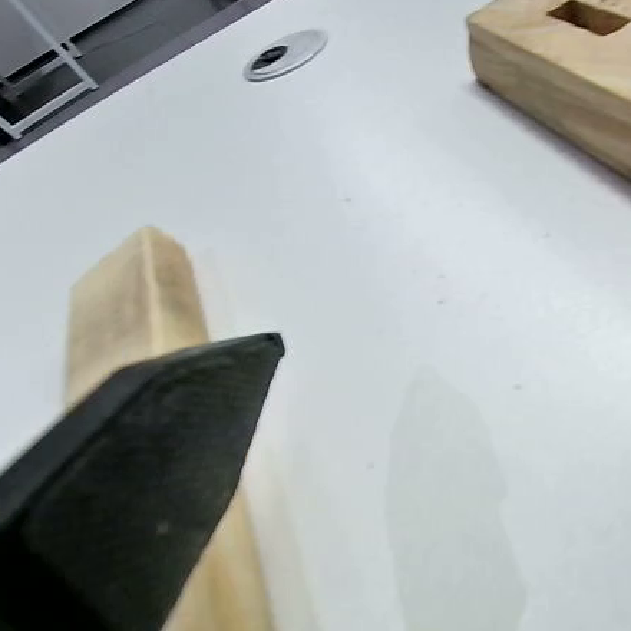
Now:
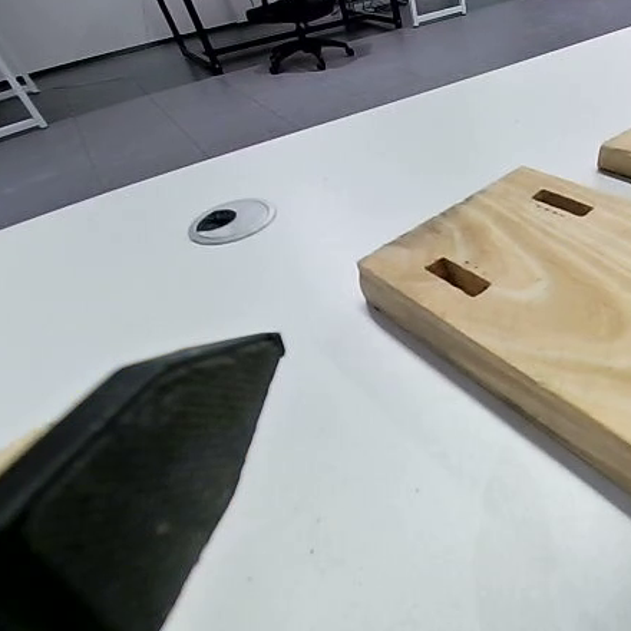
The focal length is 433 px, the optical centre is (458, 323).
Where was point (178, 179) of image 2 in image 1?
[223, 35]
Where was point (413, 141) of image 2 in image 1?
out of view
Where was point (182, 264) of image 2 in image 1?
[246, 102]
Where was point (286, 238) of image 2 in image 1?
[344, 57]
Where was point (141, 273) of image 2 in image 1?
[208, 118]
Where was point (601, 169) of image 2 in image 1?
out of view
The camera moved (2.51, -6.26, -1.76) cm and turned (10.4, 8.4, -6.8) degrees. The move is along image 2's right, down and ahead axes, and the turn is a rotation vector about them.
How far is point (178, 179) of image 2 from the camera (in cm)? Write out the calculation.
Match in image 1: (223, 35)
Lens distortion: small
Corrected for the turn = (223, 35) rotated by (-10.4, -8.4, 6.8) degrees = (196, 91)
Parallax in y = 91 - 179 = -88 px
Pixels from centre = 91 - 323 = -232 px
Depth = (focal length * move down - pixels from centre * move ahead) / parallax = (433 * (-6.26) - (-232) * (-1.76)) / (-88) = (-2710.58 - 408.32) / (-88) = -3118.9 / (-88) = 35.4 cm
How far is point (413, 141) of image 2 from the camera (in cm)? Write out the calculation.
Match in image 1: out of view, so can't triangulate
Estimated depth ≈ 38.3 cm
